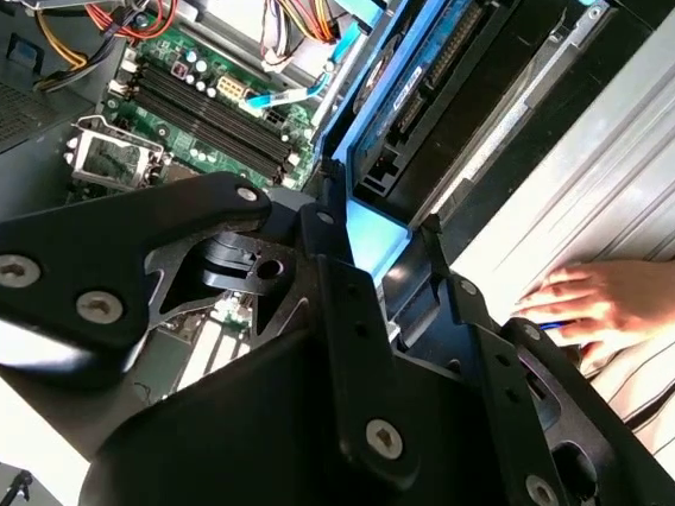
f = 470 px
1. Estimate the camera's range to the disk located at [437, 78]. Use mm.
136 millimetres from the camera.
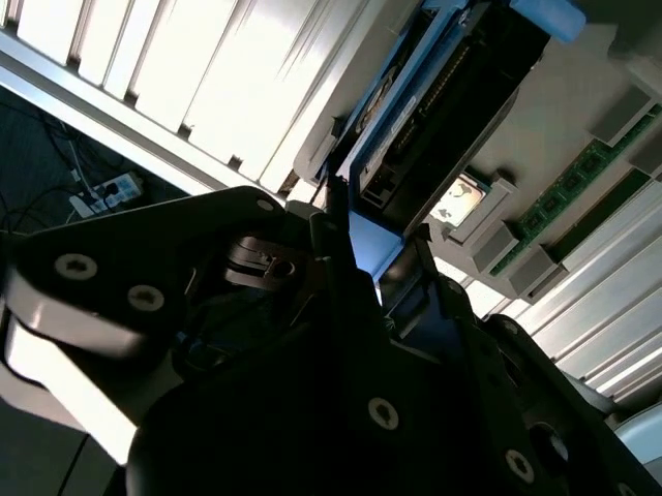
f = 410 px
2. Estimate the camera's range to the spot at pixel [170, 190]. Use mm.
1202 millimetres from the camera.
